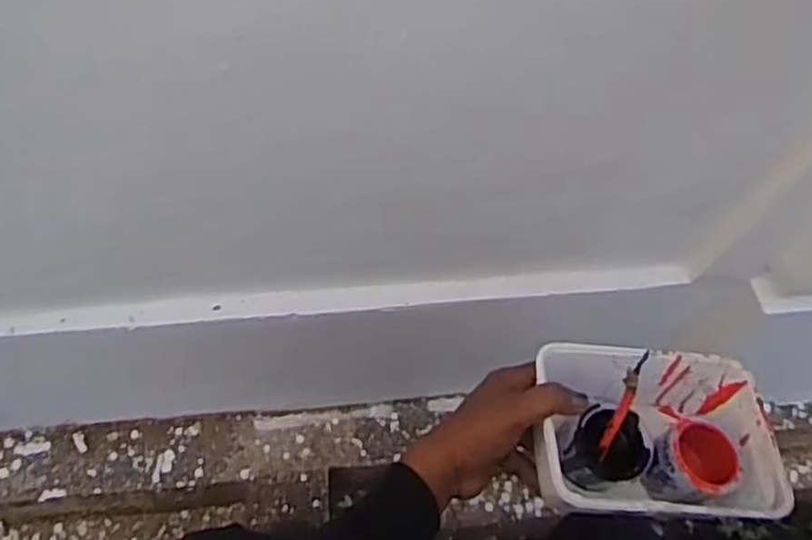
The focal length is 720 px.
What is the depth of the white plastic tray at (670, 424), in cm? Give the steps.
Edges: (533, 436), (778, 446)
Physical span ≈ 19.1 cm
Span in pixels = √((778 − 533)² + (446 − 436)²) = 245 px
Depth = focal length × physical span / span in pixels = 720 × 19.1 / 245 = 56.1 cm
